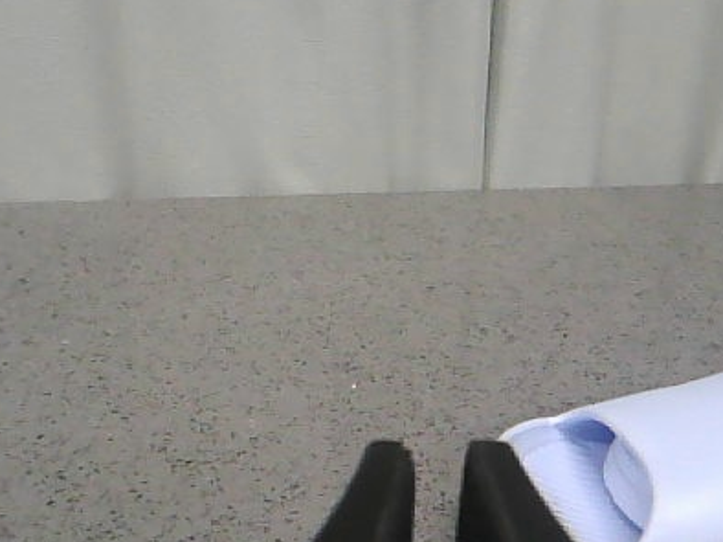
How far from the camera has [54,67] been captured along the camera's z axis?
0.560m

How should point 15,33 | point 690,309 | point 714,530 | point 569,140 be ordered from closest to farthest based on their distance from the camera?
point 714,530 → point 690,309 → point 15,33 → point 569,140

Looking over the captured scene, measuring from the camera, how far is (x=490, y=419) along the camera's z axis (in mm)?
392

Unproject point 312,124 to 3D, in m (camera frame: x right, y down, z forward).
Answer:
(-0.033, -0.099, 0.613)

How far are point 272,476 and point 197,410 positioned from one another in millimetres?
55

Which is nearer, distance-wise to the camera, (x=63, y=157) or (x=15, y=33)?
(x=15, y=33)

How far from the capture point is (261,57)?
1.930 feet

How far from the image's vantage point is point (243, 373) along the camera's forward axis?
417 millimetres

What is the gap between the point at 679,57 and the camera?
663 millimetres

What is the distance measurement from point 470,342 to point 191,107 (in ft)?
0.847

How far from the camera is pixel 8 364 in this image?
417 millimetres

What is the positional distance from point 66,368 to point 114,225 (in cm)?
16.4

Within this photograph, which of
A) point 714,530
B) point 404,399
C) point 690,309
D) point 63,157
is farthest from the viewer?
point 63,157

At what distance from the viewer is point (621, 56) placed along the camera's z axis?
648 millimetres

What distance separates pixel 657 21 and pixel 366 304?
0.334m

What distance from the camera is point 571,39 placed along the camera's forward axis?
626 mm

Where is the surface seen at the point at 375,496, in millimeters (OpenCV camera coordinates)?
(2, 23, 95)

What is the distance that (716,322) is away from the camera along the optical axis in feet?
1.598

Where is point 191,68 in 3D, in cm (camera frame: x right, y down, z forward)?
(-10.7, -12.8, 58.4)

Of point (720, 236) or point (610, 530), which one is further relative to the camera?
point (720, 236)

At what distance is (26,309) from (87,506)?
0.158 meters

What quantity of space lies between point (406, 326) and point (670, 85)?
13.45 inches
